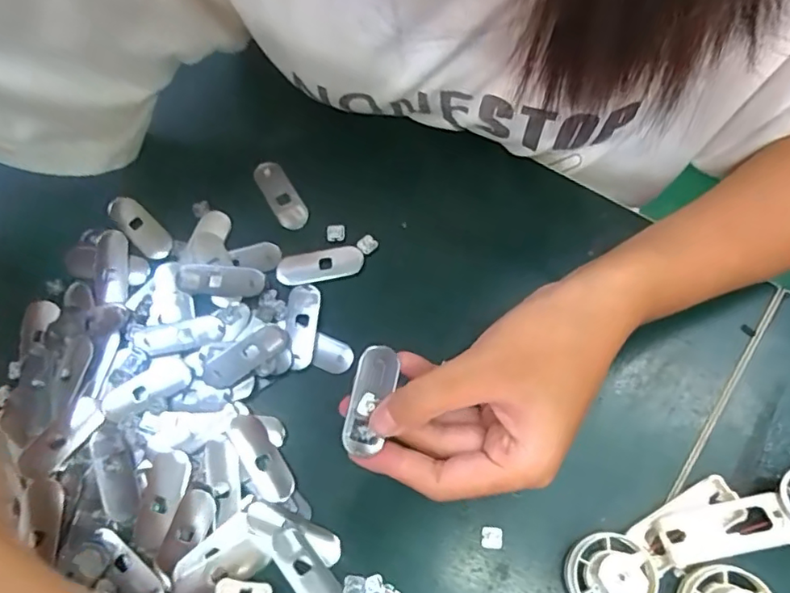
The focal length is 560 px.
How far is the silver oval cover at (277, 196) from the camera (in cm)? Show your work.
Opposite edges: (260, 163), (301, 228)
Actual size ~ 4.7 cm
Size in pixels = sqrt((301 - 260)**2 + (228 - 163)**2) = 77 px
Depth = focal length * actual size / size in pixels = 560 * 4.7 / 77 = 34.2 cm
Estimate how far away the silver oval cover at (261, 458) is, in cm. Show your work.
Opposite edges: (239, 413), (282, 503)
Actual size ~ 5.3 cm
Size in pixels = sqrt((282 - 239)**2 + (503 - 413)**2) = 100 px
Depth = focal length * actual size / size in pixels = 560 * 5.3 / 100 = 29.7 cm
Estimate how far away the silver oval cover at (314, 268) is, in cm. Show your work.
Opposite edges: (275, 275), (364, 258)
Actual size ~ 5.3 cm
Size in pixels = sqrt((364 - 275)**2 + (275 - 258)**2) = 91 px
Depth = focal length * actual size / size in pixels = 560 * 5.3 / 91 = 32.6 cm
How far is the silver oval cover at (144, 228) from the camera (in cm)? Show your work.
Opposite edges: (112, 200), (167, 257)
Actual size ~ 4.8 cm
Size in pixels = sqrt((167 - 112)**2 + (257 - 200)**2) = 79 px
Depth = focal length * actual size / size in pixels = 560 * 4.8 / 79 = 34.0 cm
